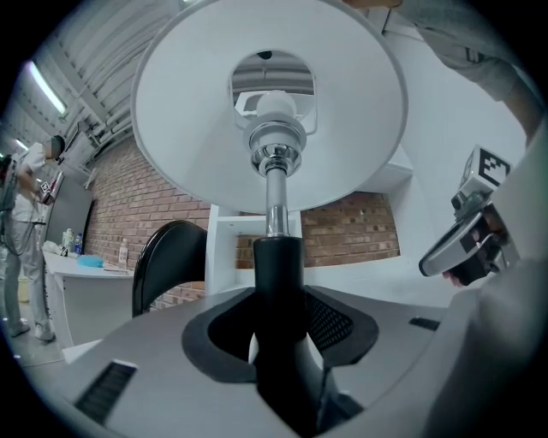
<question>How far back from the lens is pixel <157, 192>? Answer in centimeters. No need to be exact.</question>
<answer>59 cm</answer>
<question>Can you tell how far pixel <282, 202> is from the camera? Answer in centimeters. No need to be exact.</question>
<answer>10 cm</answer>
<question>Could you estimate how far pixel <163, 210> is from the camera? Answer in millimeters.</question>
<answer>577 mm</answer>
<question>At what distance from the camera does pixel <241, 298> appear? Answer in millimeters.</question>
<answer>78 mm</answer>
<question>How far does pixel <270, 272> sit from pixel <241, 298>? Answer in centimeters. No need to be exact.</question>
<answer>3 cm</answer>
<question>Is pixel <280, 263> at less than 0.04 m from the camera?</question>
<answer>no</answer>
